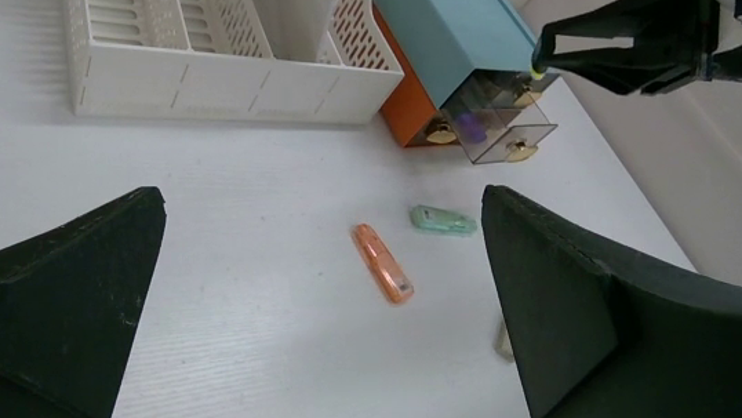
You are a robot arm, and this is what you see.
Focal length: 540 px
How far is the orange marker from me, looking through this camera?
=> About 51.7 cm
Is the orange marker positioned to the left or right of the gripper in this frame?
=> Right
